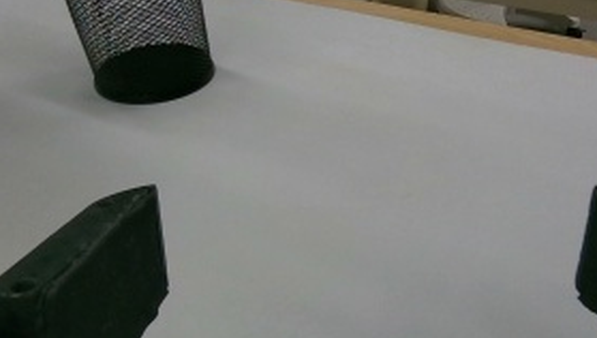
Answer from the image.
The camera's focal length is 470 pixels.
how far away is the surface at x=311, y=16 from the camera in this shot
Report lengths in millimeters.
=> 433 mm
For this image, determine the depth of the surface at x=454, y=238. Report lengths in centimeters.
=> 20.5 cm
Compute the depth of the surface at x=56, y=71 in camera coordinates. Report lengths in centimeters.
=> 35.4 cm
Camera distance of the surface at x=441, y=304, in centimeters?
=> 17.8 cm
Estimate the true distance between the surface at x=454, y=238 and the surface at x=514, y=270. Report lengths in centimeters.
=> 2.8 cm
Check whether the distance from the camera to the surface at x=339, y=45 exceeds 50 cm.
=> No
